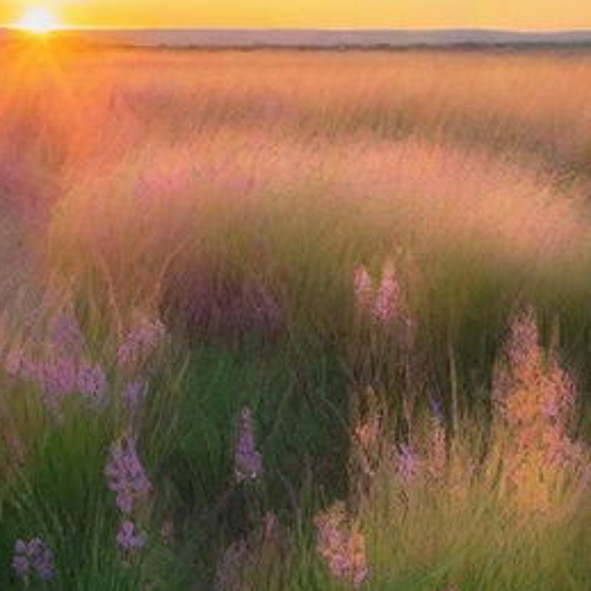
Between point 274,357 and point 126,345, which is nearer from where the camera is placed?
point 126,345

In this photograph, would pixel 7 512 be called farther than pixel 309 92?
No

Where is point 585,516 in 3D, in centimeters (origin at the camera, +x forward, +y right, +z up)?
(279, 59, -46)

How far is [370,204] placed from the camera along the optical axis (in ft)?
20.5

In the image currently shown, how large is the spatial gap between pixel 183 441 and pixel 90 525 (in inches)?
26.9

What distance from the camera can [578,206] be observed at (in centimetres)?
780

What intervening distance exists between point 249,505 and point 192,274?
2218 mm

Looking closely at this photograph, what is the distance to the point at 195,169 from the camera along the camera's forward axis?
7.11 metres

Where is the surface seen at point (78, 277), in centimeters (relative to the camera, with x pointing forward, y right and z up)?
(549, -90, 8)

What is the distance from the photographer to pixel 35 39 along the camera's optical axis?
42.2 m

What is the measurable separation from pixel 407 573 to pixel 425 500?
30cm

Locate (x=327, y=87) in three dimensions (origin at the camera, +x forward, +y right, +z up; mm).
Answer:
(18564, 414, 2808)

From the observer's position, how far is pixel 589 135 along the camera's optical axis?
12.7 metres

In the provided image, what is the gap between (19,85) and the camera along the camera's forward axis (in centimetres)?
1840

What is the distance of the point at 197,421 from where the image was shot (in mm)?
4054

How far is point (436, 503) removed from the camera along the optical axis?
280 cm

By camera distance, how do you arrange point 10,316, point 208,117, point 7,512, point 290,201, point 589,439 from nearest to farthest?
point 7,512
point 589,439
point 10,316
point 290,201
point 208,117

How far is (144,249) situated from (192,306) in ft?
1.57

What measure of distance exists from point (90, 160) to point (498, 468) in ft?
24.8

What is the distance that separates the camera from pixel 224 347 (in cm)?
506

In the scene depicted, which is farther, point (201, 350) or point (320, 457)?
point (201, 350)

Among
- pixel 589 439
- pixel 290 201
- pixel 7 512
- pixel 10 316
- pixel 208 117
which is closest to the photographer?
pixel 7 512

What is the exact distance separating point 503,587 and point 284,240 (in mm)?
3403
